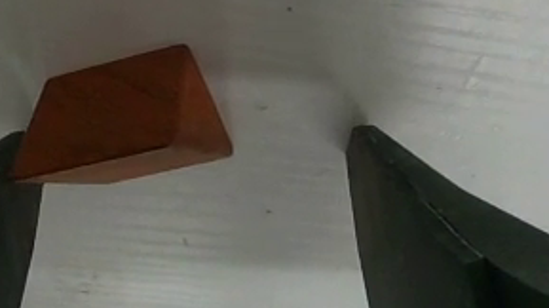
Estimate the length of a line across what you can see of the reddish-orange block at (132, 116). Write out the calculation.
Physical size ~ 3.4 cm
Opposite edges: (24, 141), (211, 99)
Apparent size = sqrt((211 - 24)**2 + (141 - 99)**2) = 192 px
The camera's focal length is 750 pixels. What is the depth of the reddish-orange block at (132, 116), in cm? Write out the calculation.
Distance from the camera = focal length * physical size / apparent size = 750 * 3.4 / 192 = 13.3 cm
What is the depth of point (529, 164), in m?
0.15
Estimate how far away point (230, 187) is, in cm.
15.9
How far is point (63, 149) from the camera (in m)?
0.12
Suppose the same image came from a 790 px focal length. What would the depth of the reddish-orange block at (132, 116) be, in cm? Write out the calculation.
Distance from the camera = focal length * physical size / apparent size = 790 * 3.4 / 192 = 14.0 cm
